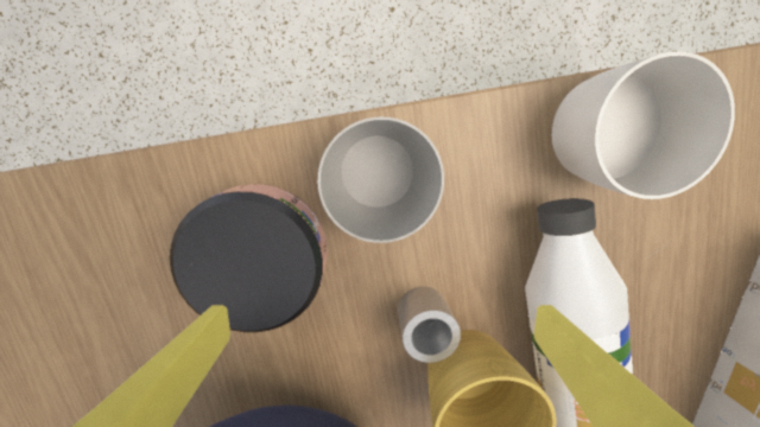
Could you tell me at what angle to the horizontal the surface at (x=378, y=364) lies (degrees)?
0
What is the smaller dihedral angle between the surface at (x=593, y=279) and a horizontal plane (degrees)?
23
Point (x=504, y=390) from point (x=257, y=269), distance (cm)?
19
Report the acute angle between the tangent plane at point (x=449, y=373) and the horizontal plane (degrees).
84
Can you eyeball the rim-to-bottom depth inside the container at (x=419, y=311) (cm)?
3
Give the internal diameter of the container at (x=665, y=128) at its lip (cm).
7
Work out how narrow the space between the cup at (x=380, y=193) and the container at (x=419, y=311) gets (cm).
5
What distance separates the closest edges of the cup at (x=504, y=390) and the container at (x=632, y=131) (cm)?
11
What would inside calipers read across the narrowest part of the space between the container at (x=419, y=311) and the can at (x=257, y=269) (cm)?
6
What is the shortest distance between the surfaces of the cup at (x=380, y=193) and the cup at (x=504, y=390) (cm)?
9
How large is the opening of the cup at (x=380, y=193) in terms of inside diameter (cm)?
6
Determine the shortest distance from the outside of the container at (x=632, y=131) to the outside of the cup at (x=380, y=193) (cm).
8
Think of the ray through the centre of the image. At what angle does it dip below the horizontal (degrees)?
76
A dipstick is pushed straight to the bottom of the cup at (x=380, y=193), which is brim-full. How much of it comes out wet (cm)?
4
